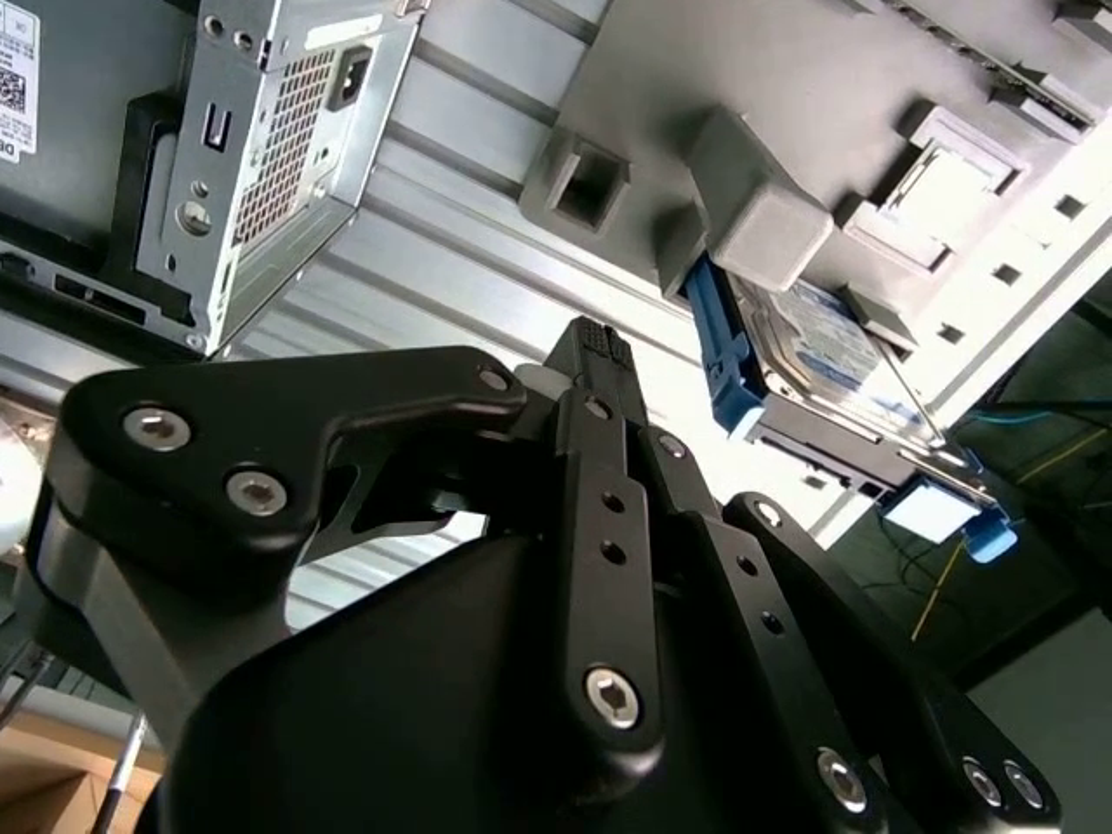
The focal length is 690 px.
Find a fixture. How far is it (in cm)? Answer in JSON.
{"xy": [765, 218], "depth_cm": 20.3}
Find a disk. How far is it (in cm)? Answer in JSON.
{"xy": [810, 339], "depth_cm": 28.0}
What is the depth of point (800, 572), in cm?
11.0
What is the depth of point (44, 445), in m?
0.44
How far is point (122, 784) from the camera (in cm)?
61.3
